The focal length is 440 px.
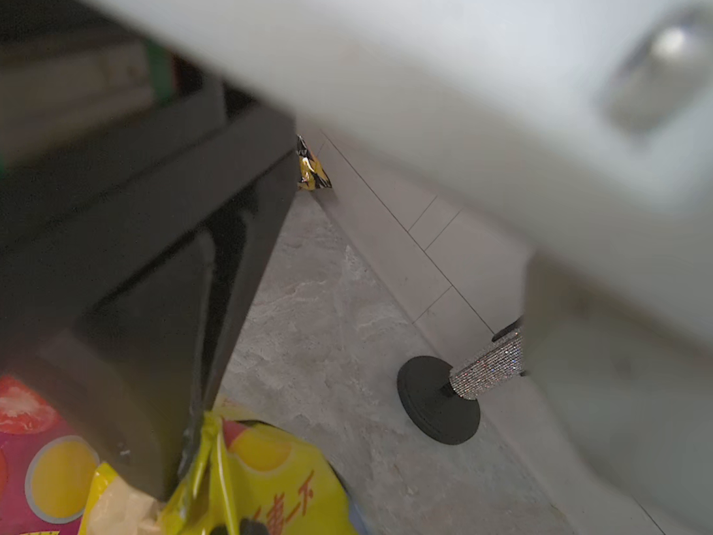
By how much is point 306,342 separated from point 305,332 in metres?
0.016

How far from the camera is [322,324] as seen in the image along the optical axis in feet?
1.982

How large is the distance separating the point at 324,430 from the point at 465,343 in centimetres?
24.8

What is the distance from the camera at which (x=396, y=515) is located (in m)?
0.482

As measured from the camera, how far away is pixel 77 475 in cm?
19.8

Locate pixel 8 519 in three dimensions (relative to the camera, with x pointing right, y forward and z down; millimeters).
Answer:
(-164, 169, 113)

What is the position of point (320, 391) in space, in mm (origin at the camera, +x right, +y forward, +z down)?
(-47, 531, 141)

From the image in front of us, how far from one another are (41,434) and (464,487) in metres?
0.484

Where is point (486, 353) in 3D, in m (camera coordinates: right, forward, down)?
(0.126, 0.507, 0.086)

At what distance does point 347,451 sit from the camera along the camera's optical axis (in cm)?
50.0

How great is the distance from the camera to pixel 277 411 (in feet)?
1.586

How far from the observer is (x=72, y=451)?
0.199m

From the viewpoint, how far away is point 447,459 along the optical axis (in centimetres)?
56.6

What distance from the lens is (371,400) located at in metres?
0.563

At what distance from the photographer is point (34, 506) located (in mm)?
178
